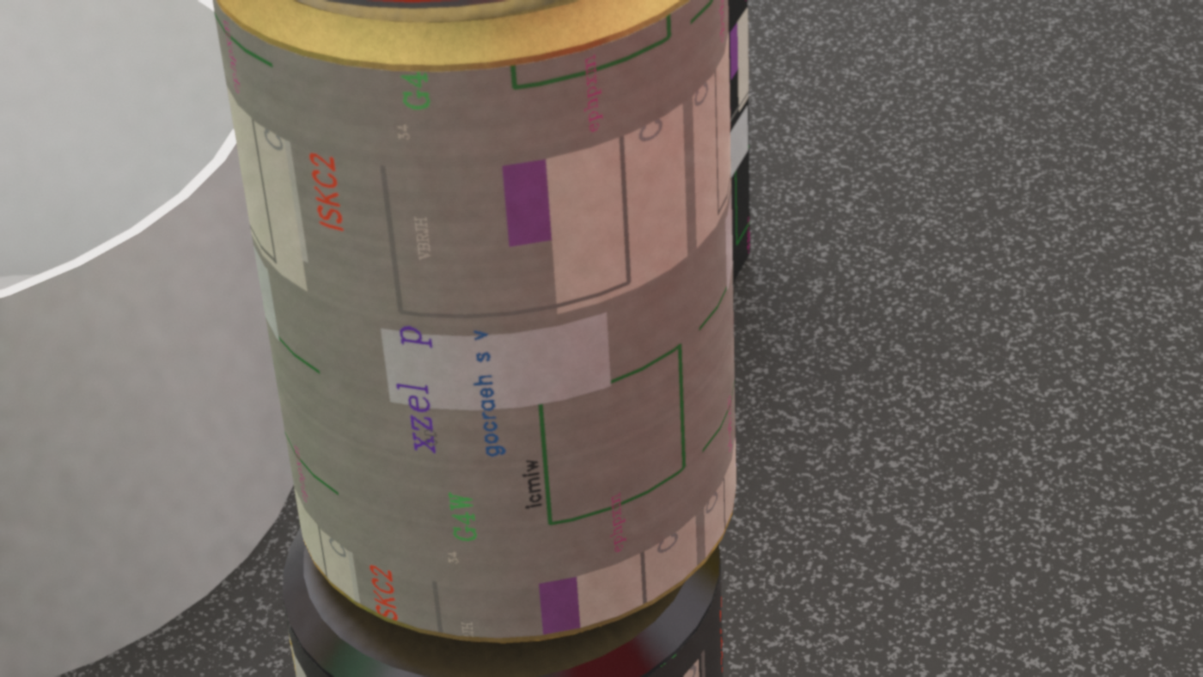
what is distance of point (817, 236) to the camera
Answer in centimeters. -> Seen from the camera, point (817, 236) lies at a depth of 70.4 centimetres.
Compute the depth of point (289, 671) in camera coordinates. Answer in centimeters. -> Point (289, 671) lies at roughly 55.3 centimetres from the camera.
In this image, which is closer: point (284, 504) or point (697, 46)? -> Of point (284, 504) and point (697, 46), the shallower in depth is point (697, 46).
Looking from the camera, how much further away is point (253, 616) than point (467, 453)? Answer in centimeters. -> Along the viewing axis, point (253, 616) lies beyond point (467, 453) by 25.0 centimetres.
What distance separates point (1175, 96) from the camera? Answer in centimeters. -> Seen from the camera, point (1175, 96) lies at a depth of 76.6 centimetres.
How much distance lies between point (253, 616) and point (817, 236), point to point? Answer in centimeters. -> As the crow flies, point (253, 616) to point (817, 236) is 23.4 centimetres.
